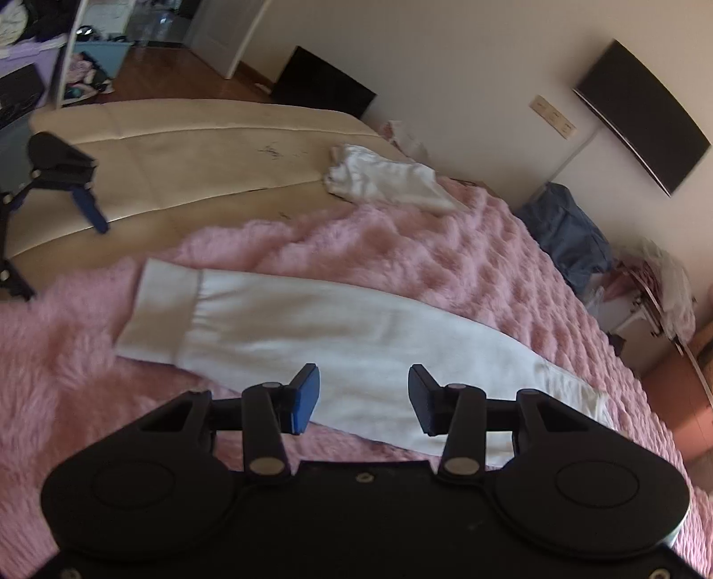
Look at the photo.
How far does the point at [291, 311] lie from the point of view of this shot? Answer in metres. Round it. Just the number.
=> 0.30
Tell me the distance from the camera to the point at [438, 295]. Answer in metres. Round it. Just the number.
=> 0.40
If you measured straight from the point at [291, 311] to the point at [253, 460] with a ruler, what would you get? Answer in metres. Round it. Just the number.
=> 0.24
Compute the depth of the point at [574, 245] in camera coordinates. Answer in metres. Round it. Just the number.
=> 1.35
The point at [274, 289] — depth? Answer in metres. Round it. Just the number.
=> 0.30
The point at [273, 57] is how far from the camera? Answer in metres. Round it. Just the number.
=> 1.85
